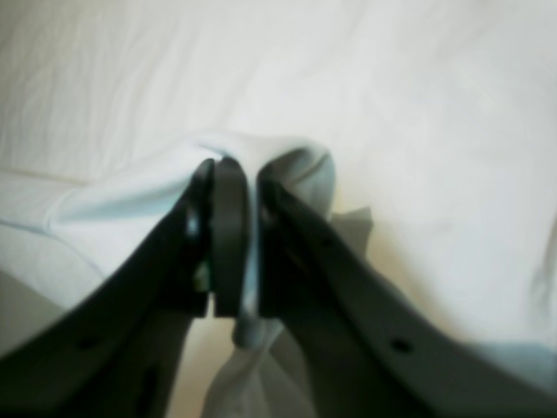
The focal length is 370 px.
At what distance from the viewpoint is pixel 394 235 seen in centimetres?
16.7

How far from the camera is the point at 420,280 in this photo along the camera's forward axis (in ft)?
0.519

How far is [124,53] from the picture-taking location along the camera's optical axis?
0.306 meters

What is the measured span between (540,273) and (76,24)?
0.433 meters

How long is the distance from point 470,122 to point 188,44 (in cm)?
19.8

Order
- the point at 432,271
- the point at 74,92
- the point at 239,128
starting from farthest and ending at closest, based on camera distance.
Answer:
the point at 74,92
the point at 239,128
the point at 432,271

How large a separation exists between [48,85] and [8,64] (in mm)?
134

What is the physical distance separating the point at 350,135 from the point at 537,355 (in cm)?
11.6

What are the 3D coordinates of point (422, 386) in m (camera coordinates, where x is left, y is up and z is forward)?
(-0.019, -0.023, 0.050)

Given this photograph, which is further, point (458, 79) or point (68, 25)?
point (68, 25)

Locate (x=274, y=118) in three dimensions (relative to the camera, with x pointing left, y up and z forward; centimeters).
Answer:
(0.3, 5.2, 21.3)

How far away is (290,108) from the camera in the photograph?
20.9 cm

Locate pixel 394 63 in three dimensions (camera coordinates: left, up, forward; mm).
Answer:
(-56, 71, 186)

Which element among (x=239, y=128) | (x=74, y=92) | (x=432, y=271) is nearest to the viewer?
(x=432, y=271)

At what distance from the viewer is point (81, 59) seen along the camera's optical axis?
34.2 centimetres

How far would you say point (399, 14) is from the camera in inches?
7.49

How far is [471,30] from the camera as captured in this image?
17.2 centimetres

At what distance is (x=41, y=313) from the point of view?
266 millimetres

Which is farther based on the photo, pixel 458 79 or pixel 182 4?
pixel 182 4

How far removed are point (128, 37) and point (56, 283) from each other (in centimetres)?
21.5

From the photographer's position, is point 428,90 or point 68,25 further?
point 68,25

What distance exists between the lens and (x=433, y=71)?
176 millimetres

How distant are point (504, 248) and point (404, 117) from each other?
7.1cm
